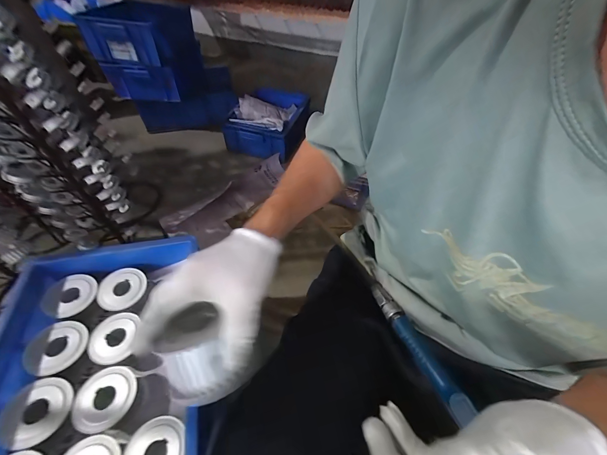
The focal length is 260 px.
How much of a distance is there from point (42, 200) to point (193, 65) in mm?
958

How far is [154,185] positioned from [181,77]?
1.880 ft

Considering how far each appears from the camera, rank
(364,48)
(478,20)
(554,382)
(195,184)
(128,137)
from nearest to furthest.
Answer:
(478,20) → (364,48) → (554,382) → (195,184) → (128,137)

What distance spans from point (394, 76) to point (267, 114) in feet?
3.91

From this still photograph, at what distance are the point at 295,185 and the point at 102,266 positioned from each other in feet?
1.47

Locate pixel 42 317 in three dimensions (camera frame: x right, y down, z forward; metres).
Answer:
(-0.450, 0.155, 0.450)

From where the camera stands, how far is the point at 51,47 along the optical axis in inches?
22.79

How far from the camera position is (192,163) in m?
1.10

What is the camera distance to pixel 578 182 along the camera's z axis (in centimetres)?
14.8

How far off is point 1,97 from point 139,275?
397mm

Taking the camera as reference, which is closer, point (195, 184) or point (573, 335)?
point (573, 335)

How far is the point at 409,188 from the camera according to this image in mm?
252

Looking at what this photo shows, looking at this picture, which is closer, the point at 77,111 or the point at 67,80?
the point at 67,80

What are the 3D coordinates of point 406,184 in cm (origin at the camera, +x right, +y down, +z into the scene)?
(10.0, -4.2, 25.2)

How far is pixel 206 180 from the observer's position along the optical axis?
1.06 m

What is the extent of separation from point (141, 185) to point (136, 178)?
3.3 cm

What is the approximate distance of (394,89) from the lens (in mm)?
201

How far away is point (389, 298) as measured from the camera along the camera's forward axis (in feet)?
1.17

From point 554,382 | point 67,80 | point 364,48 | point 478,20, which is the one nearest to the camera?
point 478,20

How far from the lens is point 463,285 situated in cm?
24.3

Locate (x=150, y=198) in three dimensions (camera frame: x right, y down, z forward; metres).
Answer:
(-0.571, -0.108, 0.970)

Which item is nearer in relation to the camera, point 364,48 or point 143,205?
point 364,48

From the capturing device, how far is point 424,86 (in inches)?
7.45
